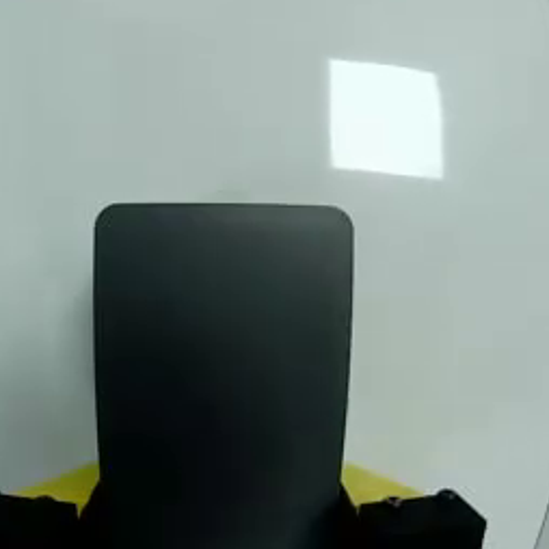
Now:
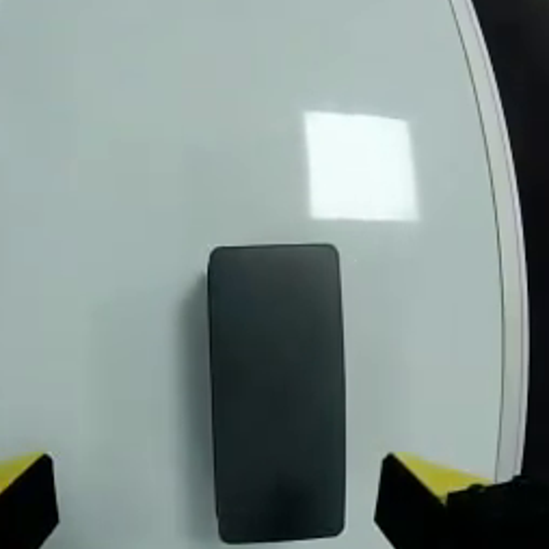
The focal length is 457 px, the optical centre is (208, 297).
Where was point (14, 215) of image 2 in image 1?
out of view
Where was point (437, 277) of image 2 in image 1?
[501, 273]
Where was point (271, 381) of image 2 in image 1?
[202, 457]
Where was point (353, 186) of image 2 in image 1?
[382, 119]
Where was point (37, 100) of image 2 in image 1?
out of view
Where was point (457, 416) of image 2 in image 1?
[500, 477]
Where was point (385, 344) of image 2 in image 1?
[414, 372]
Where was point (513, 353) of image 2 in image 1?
out of view
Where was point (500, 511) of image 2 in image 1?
on the gripper
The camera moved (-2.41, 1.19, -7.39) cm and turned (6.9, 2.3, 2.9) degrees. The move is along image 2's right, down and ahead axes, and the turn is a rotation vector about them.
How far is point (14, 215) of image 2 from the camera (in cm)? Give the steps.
Same point in image 1: out of view, so can't triangulate
Estimated depth ≈ 20.1 cm
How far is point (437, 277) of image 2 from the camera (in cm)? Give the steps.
Same point in image 1: (501, 273)
Lens distortion: too large to triangulate
Estimated depth ≈ 19.5 cm
